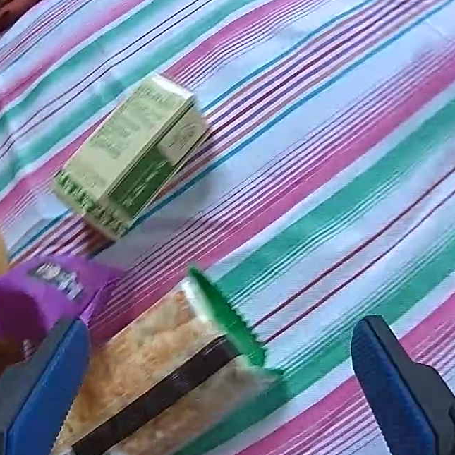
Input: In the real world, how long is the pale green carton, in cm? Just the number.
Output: 7.0
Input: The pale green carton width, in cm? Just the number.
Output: 3.9
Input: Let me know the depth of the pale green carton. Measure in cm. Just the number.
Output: 17.8
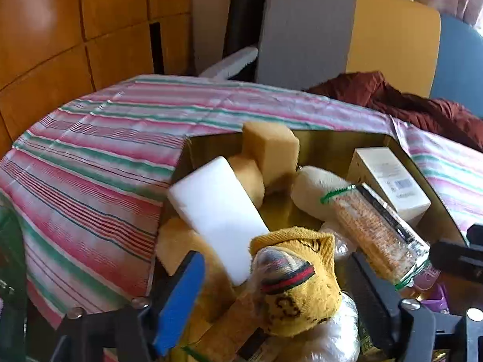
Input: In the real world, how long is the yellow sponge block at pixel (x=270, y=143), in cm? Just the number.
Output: 7.6
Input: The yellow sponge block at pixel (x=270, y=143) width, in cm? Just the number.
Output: 5.2
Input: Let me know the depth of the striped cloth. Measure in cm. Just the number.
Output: 28.9
